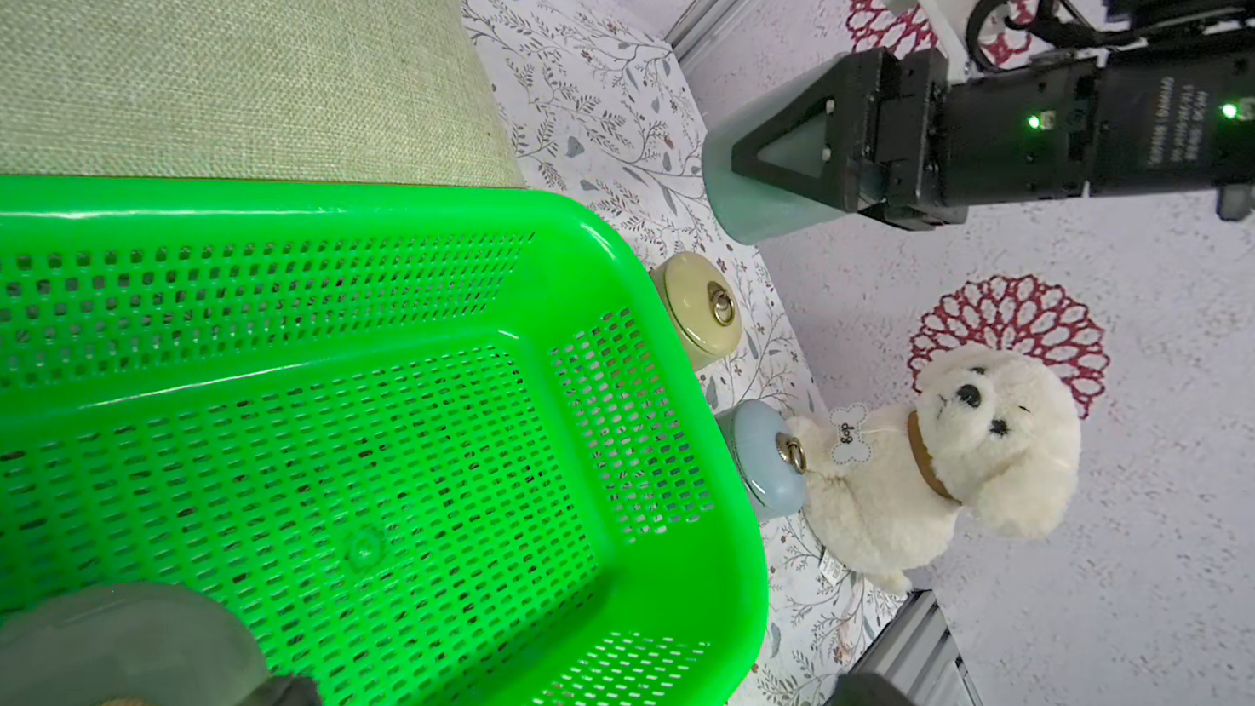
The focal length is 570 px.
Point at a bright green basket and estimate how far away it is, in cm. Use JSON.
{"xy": [353, 409], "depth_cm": 30.9}
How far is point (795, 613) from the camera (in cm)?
49.7
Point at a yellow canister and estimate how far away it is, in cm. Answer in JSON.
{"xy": [694, 291], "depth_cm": 40.5}
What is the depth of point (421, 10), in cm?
29.1
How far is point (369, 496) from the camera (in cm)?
29.8
